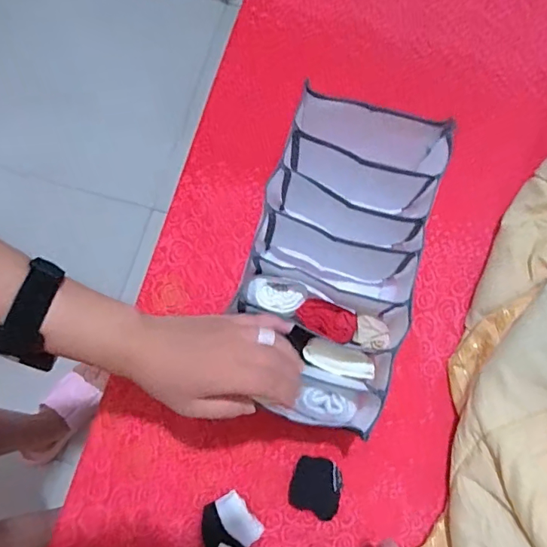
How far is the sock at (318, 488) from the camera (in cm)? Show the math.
Edge pixels: (321, 456), (321, 521)
Real size ≈ 7.6 cm
Size in pixels = 521 - 456 = 65 px
Focal length ≈ 460 px
Depth = focal length × real size / size in pixels = 460 × 7.6 / 65 = 53.8 cm
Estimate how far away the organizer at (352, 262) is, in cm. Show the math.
Edge pixels: (372, 105), (294, 423)
Real size ≈ 37.8 cm
Size in pixels = √((372 - 294)² + (423 - 105)²) = 327 px
Depth = focal length × real size / size in pixels = 460 × 37.8 / 327 = 53.2 cm
